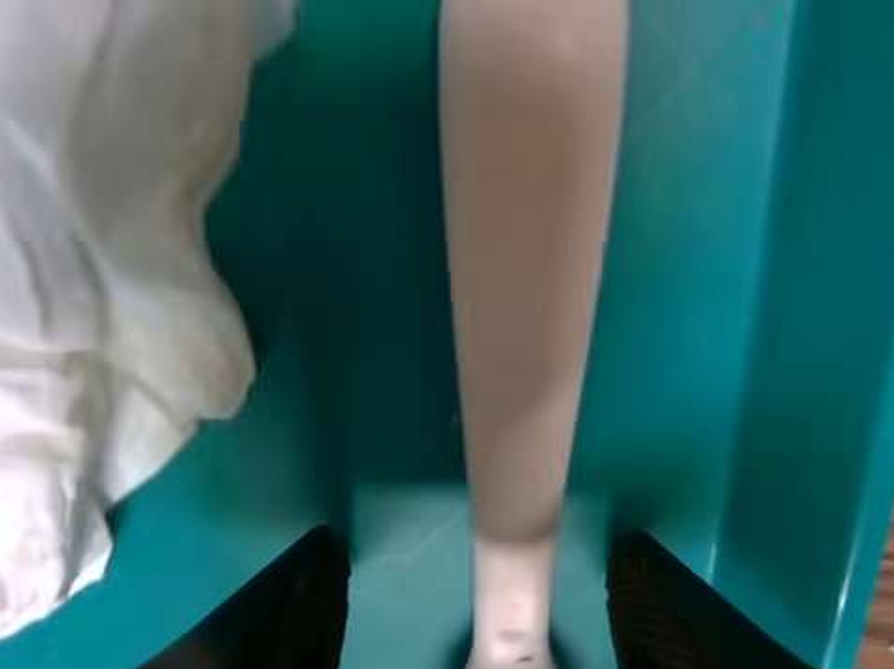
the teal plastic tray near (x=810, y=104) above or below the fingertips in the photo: Above.
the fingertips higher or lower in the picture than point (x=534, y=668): Higher.
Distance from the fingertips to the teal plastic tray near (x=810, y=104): 3 in.
